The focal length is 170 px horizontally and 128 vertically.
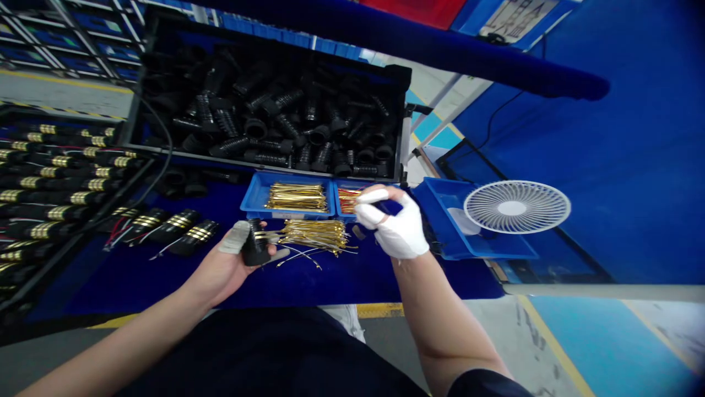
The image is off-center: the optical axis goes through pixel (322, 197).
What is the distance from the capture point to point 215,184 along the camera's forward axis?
444mm

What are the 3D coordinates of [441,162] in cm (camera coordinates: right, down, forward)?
(50.2, -19.5, 72.3)

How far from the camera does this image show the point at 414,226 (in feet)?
0.741

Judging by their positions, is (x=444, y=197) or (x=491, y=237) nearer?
(x=491, y=237)

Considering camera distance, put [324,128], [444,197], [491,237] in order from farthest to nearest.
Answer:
[444,197], [491,237], [324,128]

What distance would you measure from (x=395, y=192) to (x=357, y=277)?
285 millimetres

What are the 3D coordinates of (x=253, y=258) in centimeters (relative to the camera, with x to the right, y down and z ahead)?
(-10.3, 12.1, 25.9)

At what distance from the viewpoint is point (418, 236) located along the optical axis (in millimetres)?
227

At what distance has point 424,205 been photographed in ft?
1.713

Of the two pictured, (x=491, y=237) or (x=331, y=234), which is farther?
(x=491, y=237)

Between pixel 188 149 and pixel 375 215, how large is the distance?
417mm

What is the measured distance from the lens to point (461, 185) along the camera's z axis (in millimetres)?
592

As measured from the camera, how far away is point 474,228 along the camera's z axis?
1.586ft

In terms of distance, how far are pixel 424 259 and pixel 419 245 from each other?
0.034 m

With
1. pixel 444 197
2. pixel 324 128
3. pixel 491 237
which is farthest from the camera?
pixel 444 197

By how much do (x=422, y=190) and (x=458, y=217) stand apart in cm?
14.2

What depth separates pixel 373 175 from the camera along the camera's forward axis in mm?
421

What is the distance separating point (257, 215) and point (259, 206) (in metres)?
0.042

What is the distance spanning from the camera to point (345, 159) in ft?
1.365

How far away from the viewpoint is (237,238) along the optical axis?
22.9 centimetres

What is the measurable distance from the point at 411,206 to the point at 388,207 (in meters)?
0.031

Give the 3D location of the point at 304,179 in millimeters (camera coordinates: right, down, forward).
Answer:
(-46, -63, 456)
